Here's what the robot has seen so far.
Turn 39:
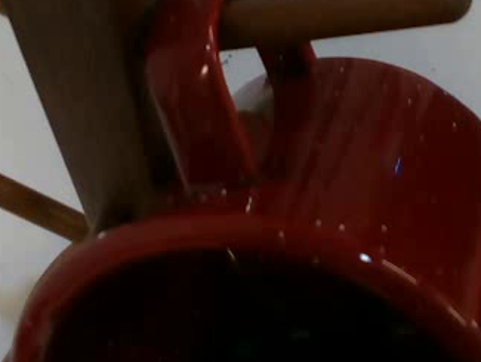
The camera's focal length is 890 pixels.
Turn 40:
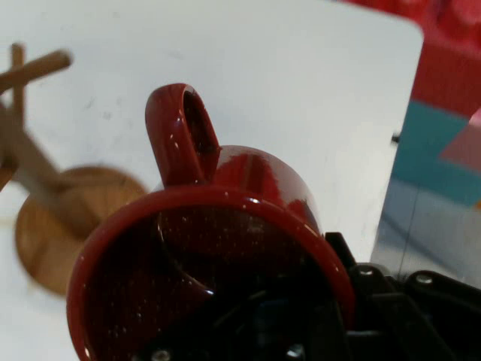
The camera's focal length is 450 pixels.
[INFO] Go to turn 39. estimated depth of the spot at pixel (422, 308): 14.3 centimeters.
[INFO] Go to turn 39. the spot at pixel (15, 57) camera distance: 49.9 centimeters.
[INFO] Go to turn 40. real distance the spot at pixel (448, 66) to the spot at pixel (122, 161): 69.0 centimeters.
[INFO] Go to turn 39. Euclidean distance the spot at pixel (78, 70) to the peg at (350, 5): 5.6 centimeters.
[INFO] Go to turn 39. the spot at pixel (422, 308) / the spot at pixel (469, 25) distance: 39.5 centimeters.
